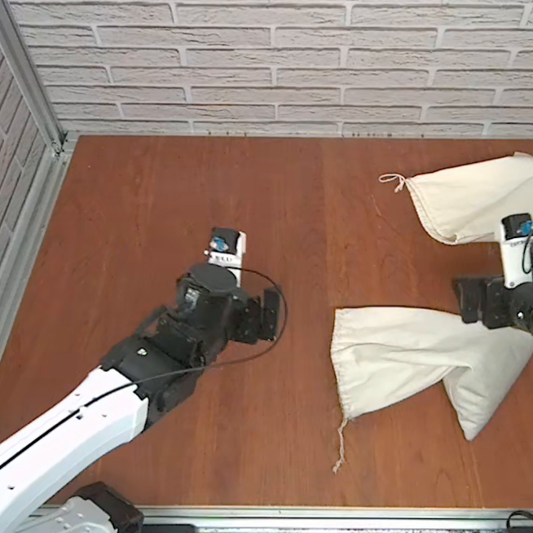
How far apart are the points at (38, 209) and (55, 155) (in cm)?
14.2
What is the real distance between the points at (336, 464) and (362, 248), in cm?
37.4
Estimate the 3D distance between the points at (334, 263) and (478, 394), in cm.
32.8
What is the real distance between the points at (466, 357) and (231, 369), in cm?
35.5
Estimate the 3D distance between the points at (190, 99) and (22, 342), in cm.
54.4
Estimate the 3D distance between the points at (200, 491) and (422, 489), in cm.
30.5
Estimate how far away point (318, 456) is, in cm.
83.6
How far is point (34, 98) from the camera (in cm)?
115.7
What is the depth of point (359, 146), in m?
1.232
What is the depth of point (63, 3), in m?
1.027
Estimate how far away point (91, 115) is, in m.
1.229
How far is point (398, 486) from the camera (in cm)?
81.5
